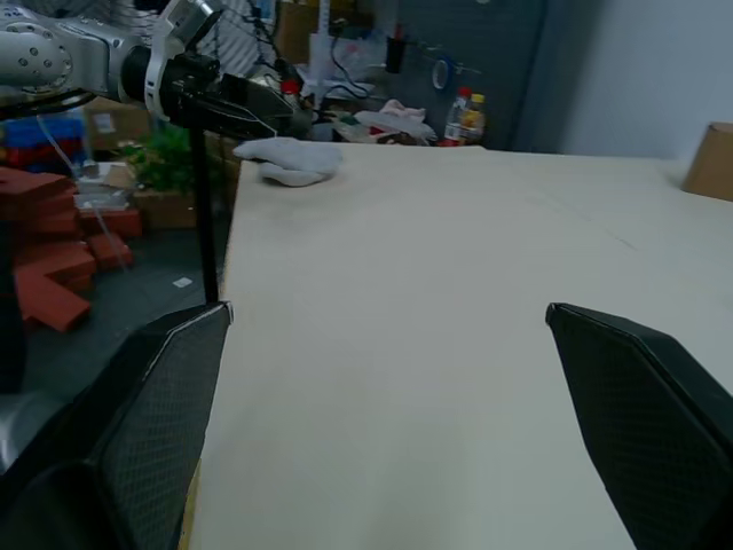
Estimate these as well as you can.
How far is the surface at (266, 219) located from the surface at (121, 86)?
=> 16.4 centimeters
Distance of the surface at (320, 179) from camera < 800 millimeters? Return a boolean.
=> true
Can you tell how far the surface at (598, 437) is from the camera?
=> 8.3 centimeters
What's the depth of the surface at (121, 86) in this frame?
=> 38.0 centimeters
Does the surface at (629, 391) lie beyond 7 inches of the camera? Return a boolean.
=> false
